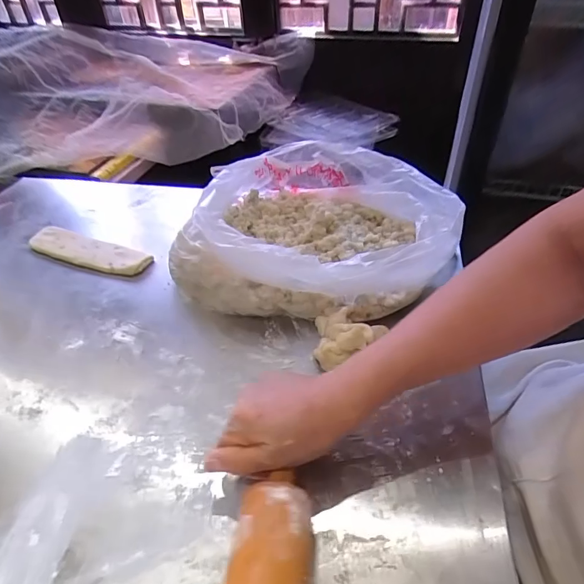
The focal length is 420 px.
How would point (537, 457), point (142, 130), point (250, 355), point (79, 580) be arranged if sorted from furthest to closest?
point (142, 130)
point (250, 355)
point (537, 457)
point (79, 580)

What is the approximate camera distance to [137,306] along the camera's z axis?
1.765 feet

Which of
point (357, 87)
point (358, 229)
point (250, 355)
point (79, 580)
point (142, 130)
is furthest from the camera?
point (357, 87)

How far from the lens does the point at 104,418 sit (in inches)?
16.24

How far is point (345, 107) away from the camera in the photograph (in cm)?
117.3

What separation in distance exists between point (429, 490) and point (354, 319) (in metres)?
0.20

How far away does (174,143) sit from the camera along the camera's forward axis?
3.298 feet

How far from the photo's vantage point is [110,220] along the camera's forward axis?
70.7 cm

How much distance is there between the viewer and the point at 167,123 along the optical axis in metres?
1.02

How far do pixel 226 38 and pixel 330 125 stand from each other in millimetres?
443

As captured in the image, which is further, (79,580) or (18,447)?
(18,447)

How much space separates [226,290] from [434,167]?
0.99 m

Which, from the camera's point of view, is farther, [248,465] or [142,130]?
[142,130]

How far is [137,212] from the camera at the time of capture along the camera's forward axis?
0.72 m

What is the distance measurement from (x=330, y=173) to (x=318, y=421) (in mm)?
429

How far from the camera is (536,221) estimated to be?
1.182ft

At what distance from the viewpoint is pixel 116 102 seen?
106.1 centimetres

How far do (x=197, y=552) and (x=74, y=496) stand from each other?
4.75 inches

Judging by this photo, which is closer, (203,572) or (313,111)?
(203,572)

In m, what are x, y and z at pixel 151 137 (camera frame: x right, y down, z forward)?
(-0.331, -0.365, 0.988)

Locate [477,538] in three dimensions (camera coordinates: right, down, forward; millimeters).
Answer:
(142, 190, 321)

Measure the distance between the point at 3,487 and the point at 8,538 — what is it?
0.05m

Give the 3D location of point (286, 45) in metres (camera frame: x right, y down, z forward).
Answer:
(-0.017, -0.707, 1.198)
